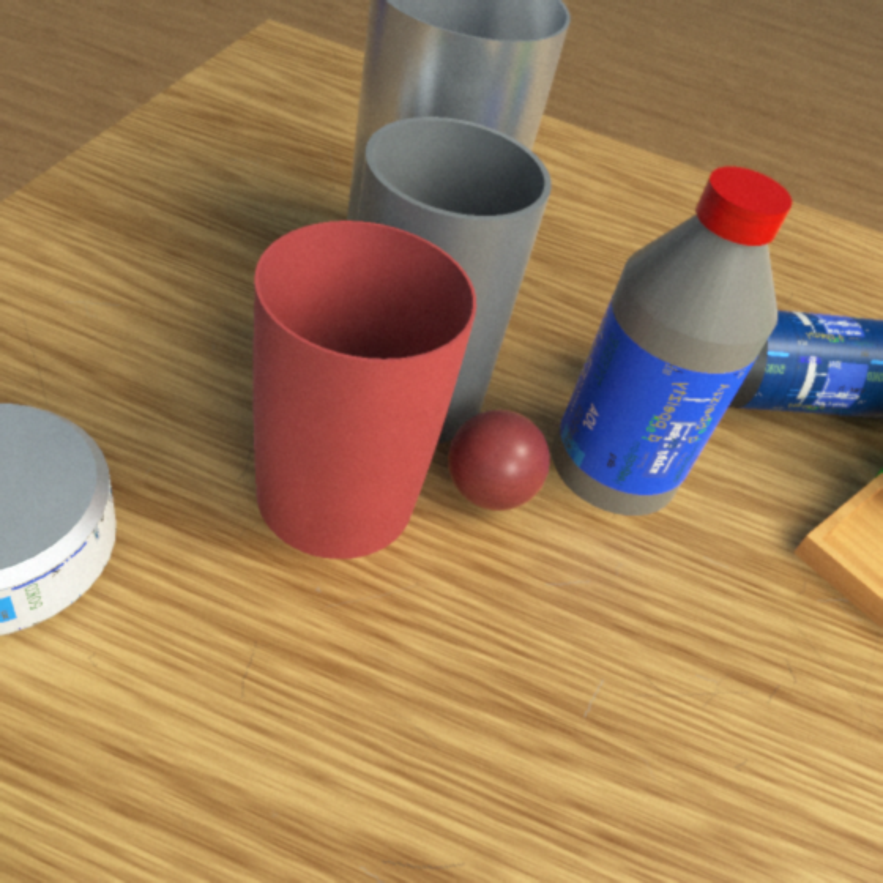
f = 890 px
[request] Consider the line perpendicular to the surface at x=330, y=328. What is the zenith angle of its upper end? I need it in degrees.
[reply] 88
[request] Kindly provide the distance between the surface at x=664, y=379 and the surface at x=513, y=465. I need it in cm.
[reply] 6.8
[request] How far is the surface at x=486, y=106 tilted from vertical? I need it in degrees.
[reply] 1
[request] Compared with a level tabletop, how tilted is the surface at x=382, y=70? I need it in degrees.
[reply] 89
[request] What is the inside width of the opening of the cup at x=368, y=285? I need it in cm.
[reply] 7.1
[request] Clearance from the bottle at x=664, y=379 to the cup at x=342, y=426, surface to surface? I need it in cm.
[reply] 6.6
